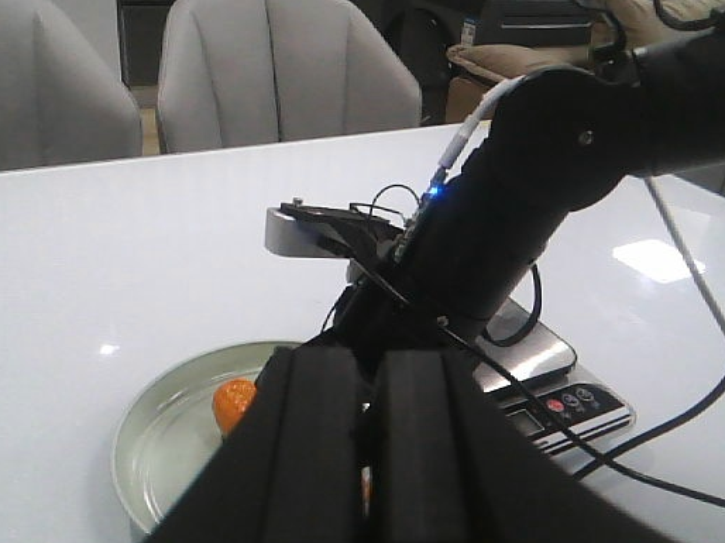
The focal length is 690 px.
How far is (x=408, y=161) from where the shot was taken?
0.958 meters

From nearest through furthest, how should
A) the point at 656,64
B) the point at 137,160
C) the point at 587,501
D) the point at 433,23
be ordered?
the point at 587,501, the point at 656,64, the point at 137,160, the point at 433,23

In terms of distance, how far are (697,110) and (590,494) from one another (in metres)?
0.269

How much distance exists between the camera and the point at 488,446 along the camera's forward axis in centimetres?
8.6

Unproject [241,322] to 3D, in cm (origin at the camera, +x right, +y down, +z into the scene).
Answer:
(-10.3, 4.3, 59.6)

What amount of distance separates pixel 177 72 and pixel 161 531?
112.2 centimetres

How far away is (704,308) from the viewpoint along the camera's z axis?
0.677 m

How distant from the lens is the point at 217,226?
0.746 metres

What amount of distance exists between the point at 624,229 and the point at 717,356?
0.795 feet

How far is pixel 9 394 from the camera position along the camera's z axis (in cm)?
49.9

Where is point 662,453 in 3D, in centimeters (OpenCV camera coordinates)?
(21.3, 12.9, 50.0)

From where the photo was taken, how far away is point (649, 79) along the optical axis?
300mm

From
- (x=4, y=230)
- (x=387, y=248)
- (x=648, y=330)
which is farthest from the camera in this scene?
(x=4, y=230)

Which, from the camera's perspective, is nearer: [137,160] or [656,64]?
[656,64]

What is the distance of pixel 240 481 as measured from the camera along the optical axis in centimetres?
8.2

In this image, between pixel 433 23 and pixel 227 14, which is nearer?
pixel 227 14

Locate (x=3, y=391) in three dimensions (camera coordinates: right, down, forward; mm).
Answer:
(-254, 84, 502)

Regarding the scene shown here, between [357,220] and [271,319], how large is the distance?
249mm

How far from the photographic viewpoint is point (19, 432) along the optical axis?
1.534ft

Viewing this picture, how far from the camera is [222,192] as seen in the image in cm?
82.0

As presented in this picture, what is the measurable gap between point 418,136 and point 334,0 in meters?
0.400

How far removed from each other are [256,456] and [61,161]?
1.096 meters
